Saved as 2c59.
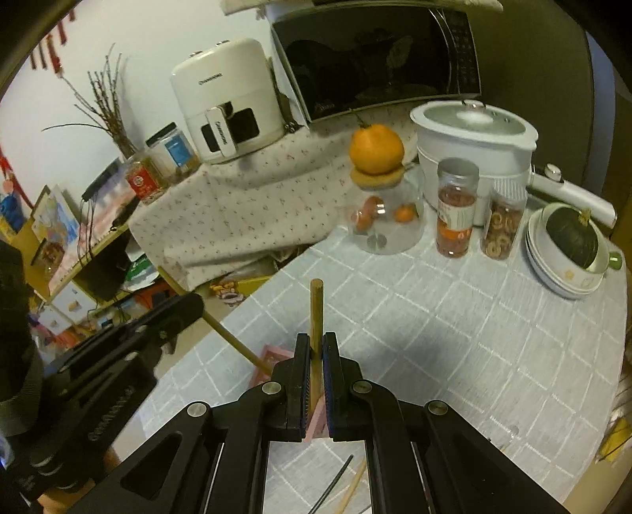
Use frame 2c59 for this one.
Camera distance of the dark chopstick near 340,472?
21.2 centimeters.
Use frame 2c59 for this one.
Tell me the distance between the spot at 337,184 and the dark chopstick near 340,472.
58.2 centimeters.
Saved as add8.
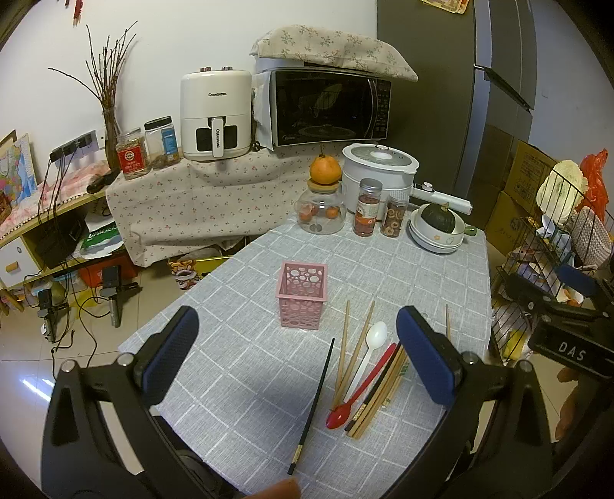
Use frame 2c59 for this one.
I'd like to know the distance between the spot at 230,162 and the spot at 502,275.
60.1 centimeters.
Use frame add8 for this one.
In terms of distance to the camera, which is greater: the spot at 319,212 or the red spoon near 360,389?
The spot at 319,212.
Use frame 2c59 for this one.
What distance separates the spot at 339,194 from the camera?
58.7 centimeters.
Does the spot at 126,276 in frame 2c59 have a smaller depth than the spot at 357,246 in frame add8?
No.
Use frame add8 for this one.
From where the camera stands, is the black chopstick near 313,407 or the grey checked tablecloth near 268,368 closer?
The black chopstick.
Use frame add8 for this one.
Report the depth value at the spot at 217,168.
68.1 centimeters.
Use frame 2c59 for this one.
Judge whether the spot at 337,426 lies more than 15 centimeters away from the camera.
No.
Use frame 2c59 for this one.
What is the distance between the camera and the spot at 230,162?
50.8 centimeters.
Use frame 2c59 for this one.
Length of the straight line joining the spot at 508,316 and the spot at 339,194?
47.0 centimeters.
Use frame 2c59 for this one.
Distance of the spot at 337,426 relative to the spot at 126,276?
96.2 centimeters.
